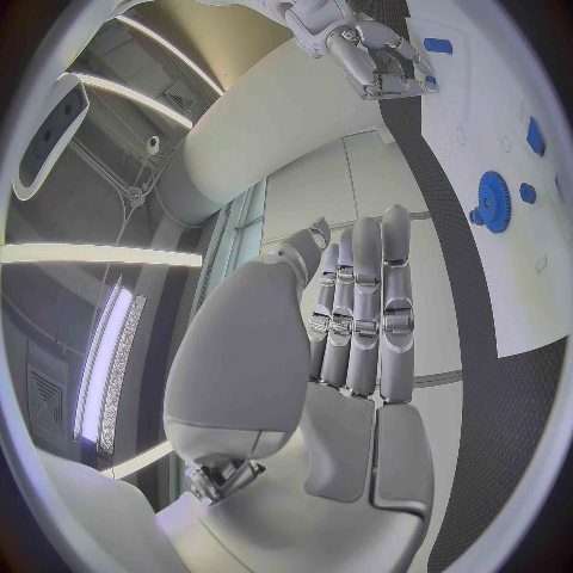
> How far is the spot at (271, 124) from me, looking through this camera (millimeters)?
979
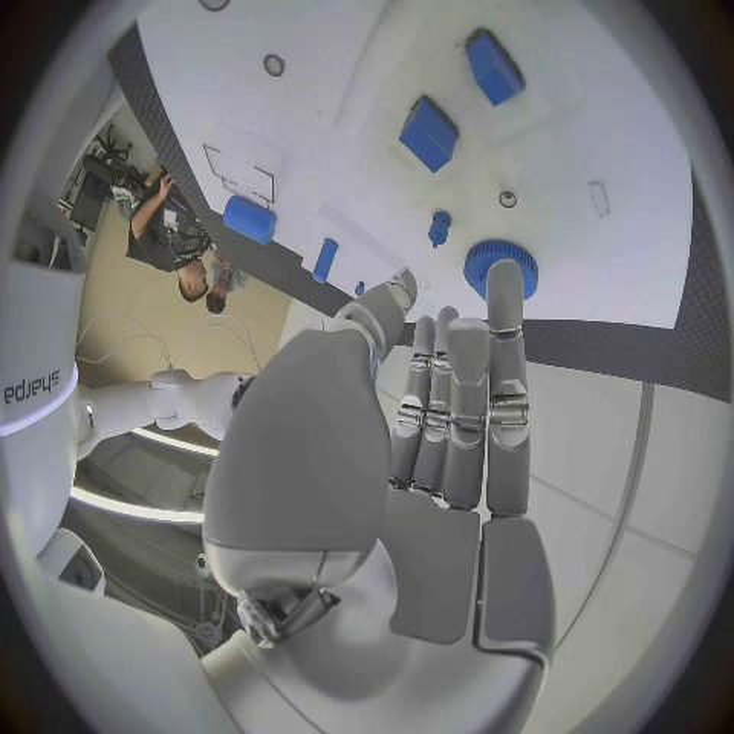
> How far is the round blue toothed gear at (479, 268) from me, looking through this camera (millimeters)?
138
